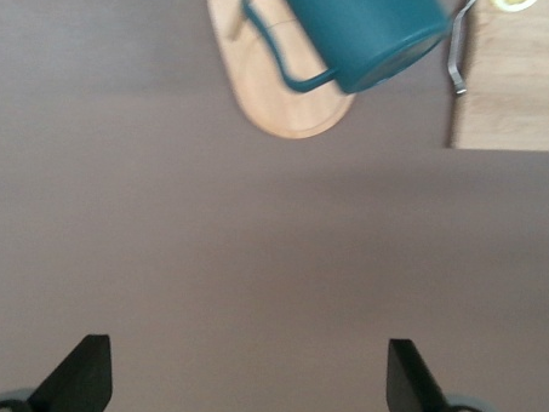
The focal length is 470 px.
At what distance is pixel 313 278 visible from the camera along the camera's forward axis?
0.595 metres

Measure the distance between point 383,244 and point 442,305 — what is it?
127mm

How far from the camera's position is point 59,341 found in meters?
0.588

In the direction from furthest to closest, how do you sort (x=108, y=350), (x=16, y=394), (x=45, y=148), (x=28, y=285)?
(x=16, y=394)
(x=28, y=285)
(x=45, y=148)
(x=108, y=350)

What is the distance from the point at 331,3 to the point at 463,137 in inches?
13.87

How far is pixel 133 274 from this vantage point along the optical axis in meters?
0.572

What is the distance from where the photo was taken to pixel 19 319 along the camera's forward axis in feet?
1.886

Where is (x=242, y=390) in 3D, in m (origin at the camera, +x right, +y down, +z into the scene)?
(-0.042, 0.246, 0.634)

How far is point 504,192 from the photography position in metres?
0.586

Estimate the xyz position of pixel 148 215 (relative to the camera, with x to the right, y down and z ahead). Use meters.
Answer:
(-0.147, 0.010, 0.552)

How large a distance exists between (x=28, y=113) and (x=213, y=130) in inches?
7.90

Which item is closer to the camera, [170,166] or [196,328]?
[170,166]

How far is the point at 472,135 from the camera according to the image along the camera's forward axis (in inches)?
21.41

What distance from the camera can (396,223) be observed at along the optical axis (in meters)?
0.585

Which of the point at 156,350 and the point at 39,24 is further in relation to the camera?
the point at 156,350

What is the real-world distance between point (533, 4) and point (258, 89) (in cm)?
31.9

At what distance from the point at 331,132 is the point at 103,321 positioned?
0.362 m

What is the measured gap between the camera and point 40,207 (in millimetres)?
538

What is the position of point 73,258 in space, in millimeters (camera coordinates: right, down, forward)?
(-238, 62, 559)

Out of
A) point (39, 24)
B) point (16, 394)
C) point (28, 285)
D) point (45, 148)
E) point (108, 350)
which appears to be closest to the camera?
point (108, 350)

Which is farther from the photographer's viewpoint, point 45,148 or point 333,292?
point 333,292

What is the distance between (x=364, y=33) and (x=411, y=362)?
0.179 metres

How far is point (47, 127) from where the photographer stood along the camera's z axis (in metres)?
0.513
